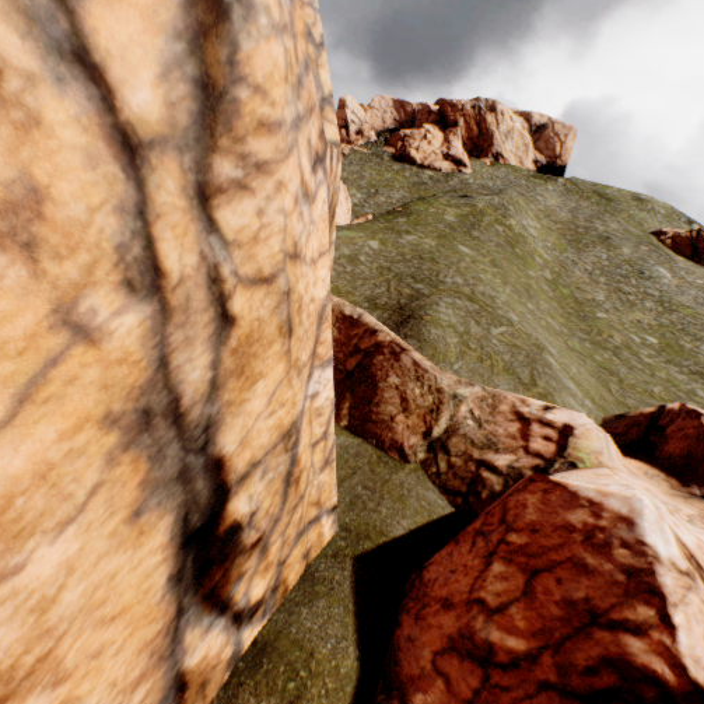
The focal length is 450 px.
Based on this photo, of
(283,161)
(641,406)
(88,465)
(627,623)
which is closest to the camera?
(88,465)

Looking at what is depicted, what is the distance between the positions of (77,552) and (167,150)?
352 cm

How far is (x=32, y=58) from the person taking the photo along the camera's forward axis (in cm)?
260

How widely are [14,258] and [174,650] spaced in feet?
18.5

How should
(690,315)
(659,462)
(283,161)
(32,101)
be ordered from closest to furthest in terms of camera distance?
(32,101)
(283,161)
(659,462)
(690,315)

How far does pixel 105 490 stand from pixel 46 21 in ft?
11.6

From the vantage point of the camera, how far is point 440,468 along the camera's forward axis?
12.8 meters

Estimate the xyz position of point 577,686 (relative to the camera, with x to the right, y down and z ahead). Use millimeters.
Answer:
(3075, 4517, 6409)

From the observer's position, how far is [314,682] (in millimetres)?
7872

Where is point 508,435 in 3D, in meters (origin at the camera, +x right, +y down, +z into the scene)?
(4.57, 2.38, 13.19)

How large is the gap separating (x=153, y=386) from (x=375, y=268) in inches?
831

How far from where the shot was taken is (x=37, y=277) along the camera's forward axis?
2844mm

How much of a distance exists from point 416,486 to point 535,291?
73.4 feet

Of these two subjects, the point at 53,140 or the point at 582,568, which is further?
the point at 582,568

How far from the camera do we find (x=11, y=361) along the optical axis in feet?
9.49

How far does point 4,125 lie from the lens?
8.22 ft

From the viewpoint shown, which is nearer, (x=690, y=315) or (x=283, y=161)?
(x=283, y=161)

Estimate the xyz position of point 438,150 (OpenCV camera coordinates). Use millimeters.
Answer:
(14082, -32792, 70094)

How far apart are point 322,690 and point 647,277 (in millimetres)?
46015

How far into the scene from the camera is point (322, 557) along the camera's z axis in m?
10.5

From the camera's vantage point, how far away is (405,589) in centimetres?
958

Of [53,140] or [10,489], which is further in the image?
[10,489]

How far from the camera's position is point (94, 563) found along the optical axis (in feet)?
13.9
